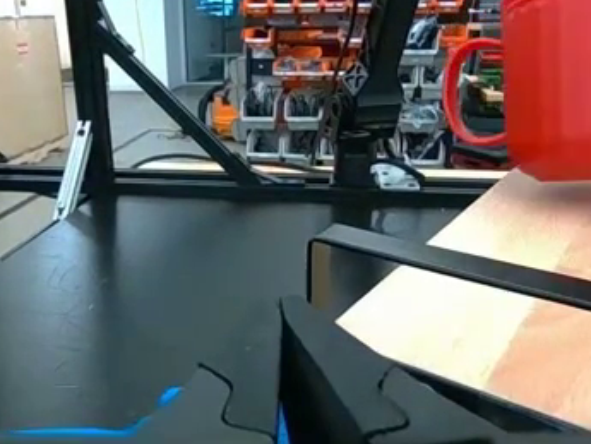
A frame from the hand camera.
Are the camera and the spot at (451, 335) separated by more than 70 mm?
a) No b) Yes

b

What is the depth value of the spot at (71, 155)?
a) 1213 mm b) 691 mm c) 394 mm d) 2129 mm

b

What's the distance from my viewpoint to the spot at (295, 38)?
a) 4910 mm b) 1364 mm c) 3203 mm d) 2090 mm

d

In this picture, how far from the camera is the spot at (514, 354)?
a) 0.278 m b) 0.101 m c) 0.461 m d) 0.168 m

d

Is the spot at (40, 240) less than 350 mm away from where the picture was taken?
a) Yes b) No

b

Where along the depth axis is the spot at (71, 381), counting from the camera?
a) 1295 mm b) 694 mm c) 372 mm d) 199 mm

c

